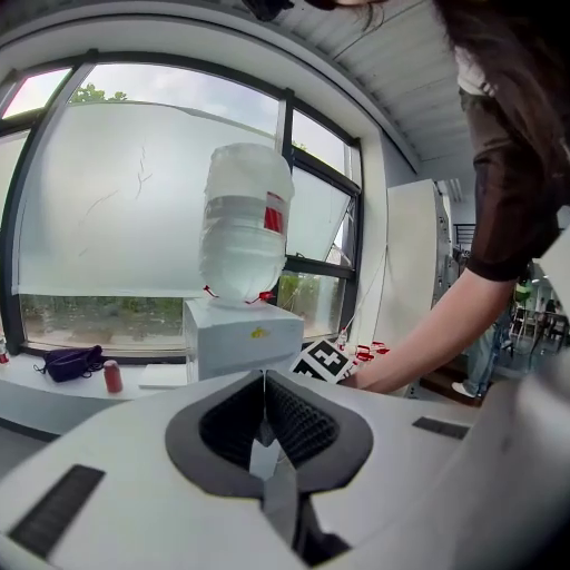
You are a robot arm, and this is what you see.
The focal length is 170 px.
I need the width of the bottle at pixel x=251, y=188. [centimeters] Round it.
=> That'd be about 23 cm.
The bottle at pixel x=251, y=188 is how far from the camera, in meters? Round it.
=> About 0.39 m from the camera.
